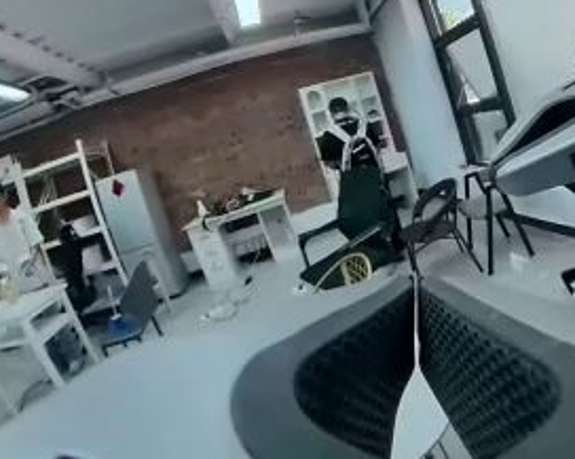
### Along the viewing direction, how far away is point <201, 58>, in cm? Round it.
426 centimetres

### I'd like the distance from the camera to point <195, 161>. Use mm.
5046 millimetres

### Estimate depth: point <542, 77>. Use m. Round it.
2.05 metres

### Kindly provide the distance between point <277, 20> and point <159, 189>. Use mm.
3145 millimetres

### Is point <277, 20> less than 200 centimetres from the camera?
No

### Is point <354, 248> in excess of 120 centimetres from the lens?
Yes

